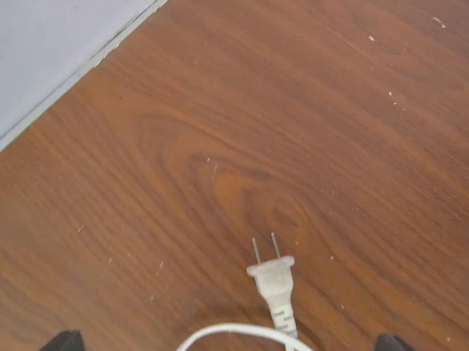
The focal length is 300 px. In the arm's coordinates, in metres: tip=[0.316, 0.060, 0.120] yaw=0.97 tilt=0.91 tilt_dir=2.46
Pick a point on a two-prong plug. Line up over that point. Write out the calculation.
Two-prong plug: at (271, 277)
Spot straight below the gripper: (207, 317)
Error right in the image ≈ 0.041 m
Error up in the image ≈ 0.022 m
Image right, in the arm's axes = (cos(yaw), sin(yaw)) = (cos(0.97), sin(0.97)) = (0.565, 0.825)
Image up, in the arm's axes = (-sin(yaw), cos(yaw)) = (-0.825, 0.565)
Move = error right · image right + error up · image up = 0.041 · (0.565, 0.825) + 0.022 · (-0.825, 0.565) = (0.005, 0.046) m
New position = tip + move = (0.316, 0.060) + (0.005, 0.046) = (0.321, 0.106) m
Length of the move = √(0.005² + 0.046²) = 0.046 m
Already lined up (within 0.02 m)? 0.046 ≥ 0.02, so no
